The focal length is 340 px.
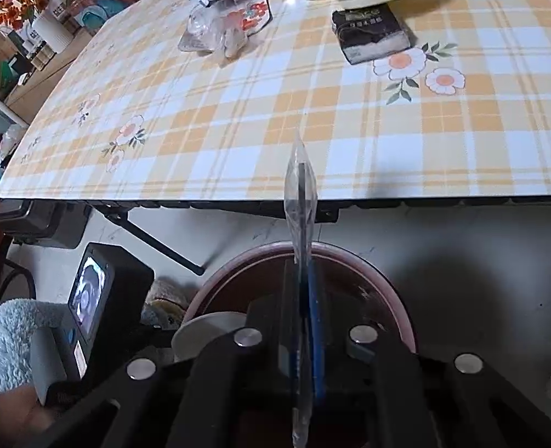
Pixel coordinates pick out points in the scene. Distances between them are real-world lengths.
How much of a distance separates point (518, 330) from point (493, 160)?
0.515 metres

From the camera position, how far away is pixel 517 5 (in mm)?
179

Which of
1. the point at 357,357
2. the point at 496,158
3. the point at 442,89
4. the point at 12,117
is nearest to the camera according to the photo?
the point at 357,357

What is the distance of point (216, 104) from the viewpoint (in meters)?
0.271

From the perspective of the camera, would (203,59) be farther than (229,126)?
Yes

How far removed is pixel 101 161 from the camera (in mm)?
323

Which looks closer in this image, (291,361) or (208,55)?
(291,361)

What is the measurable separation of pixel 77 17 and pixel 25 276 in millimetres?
1126

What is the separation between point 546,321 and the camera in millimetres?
452

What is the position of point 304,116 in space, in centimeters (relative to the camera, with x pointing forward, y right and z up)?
(22.0, 1.9, 7.3)

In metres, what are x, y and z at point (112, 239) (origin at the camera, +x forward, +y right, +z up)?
(1.065, -0.560, -0.064)

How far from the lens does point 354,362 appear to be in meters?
0.075

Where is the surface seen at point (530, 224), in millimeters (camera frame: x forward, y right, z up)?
(534, 506, -14)

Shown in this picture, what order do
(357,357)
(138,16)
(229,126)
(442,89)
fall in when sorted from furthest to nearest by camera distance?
(138,16) > (229,126) > (442,89) > (357,357)

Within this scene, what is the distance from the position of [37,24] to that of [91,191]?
1.219 meters

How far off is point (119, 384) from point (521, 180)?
0.184m

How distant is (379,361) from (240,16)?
1.246 feet

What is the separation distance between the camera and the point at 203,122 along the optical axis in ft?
0.876

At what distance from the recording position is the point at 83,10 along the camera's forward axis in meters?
0.730

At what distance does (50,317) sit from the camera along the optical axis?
0.343 m

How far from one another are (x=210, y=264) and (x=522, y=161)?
30.21 inches

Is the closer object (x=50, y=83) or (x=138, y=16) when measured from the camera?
(x=138, y=16)

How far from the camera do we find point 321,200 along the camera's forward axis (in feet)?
0.614
